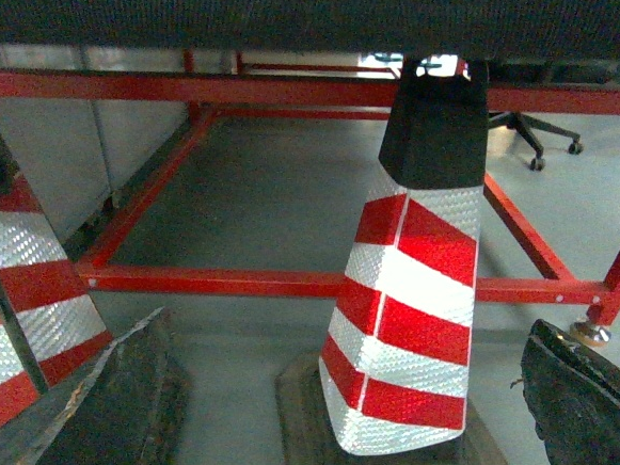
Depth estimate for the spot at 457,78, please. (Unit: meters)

The spot at 457,78 sits about 0.470 m away.

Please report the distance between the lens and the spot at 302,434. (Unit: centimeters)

75.4 cm.

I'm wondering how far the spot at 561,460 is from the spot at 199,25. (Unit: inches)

Estimated: 5.9 in.

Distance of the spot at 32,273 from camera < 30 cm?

no

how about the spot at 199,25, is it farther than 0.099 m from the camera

yes

